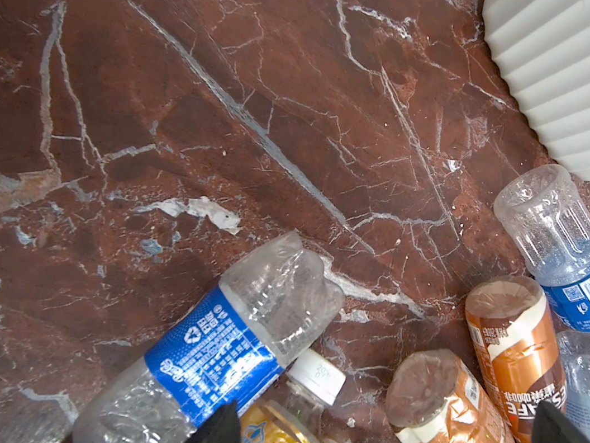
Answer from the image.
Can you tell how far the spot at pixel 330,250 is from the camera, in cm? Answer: 26.2
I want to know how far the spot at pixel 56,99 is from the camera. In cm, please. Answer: 23.7
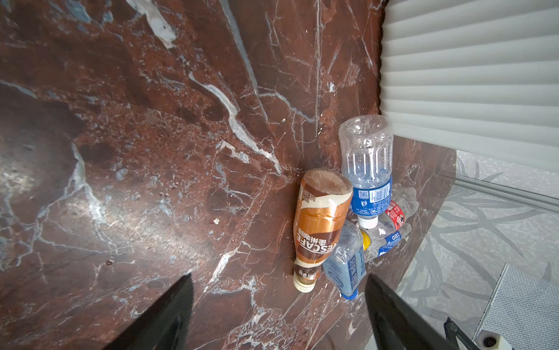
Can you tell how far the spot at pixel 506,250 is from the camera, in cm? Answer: 63.5
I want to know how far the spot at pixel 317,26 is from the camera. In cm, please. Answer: 20.3
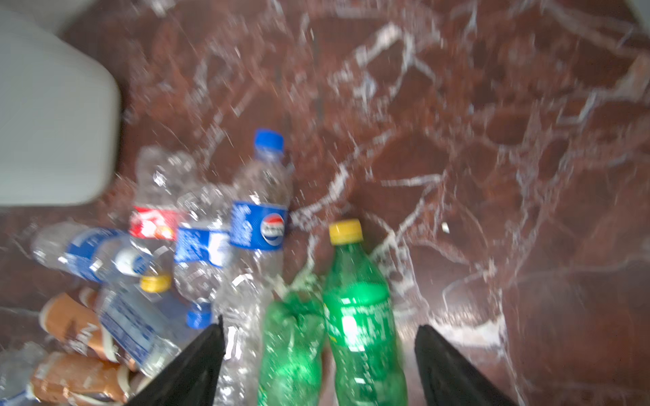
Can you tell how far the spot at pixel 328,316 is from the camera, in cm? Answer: 20.0
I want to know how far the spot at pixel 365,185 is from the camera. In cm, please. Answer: 24.5
